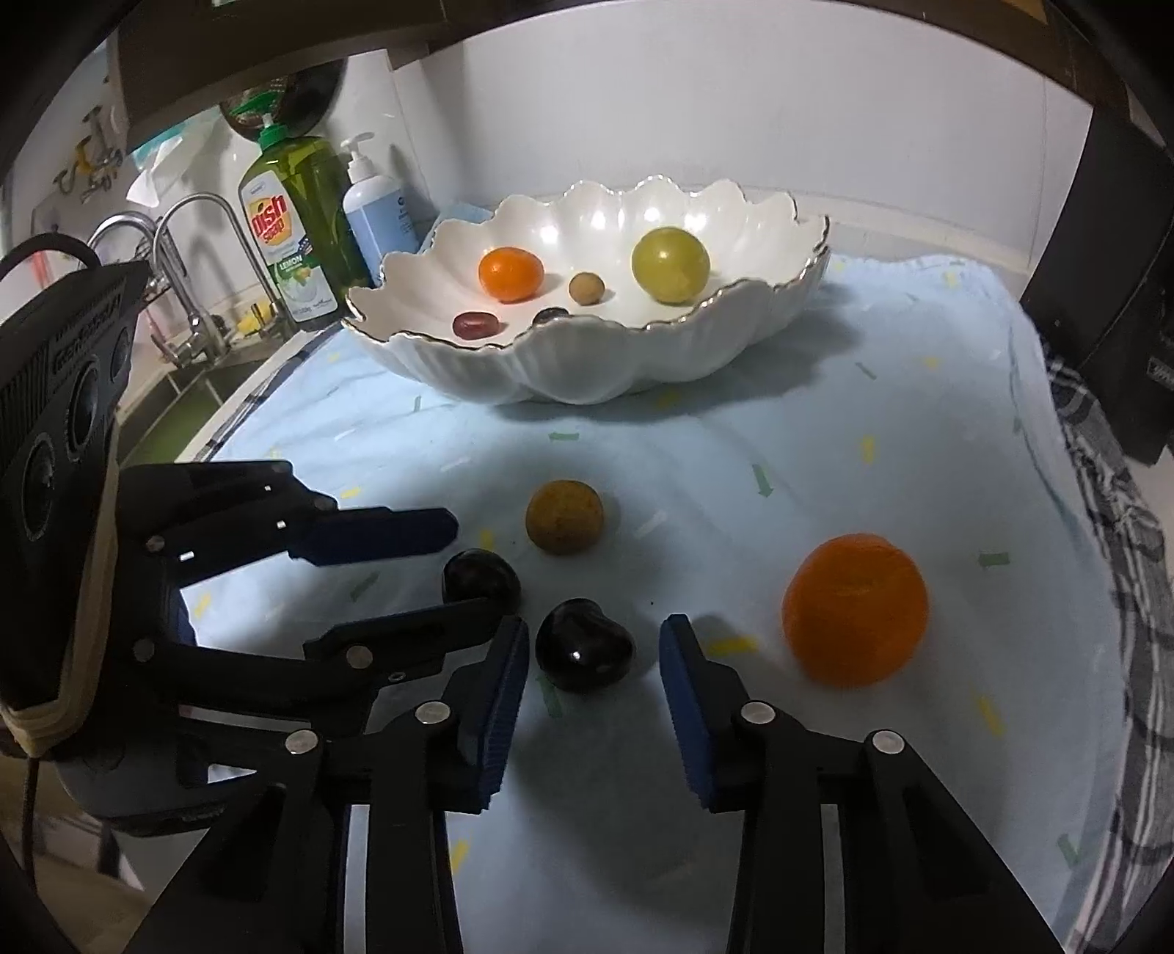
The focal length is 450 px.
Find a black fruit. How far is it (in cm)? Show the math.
Pixel: (585, 650)
Edge pixels: (545, 618), (616, 681)
Apparent size = sqrt((616 - 545)^2 + (681 - 618)^2) = 95 px
Real size: about 2.7 cm
Depth = focal length * real size / apparent size = 450 * 2.7 / 95 = 12.8 cm
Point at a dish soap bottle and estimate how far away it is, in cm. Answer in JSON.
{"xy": [373, 203], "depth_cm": 31.8}
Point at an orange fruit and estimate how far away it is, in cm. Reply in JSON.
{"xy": [858, 601], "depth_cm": 10.0}
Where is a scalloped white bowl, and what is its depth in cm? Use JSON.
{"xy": [629, 343], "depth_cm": 14.5}
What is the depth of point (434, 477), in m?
0.200
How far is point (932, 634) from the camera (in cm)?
11.2
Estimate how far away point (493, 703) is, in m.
0.082
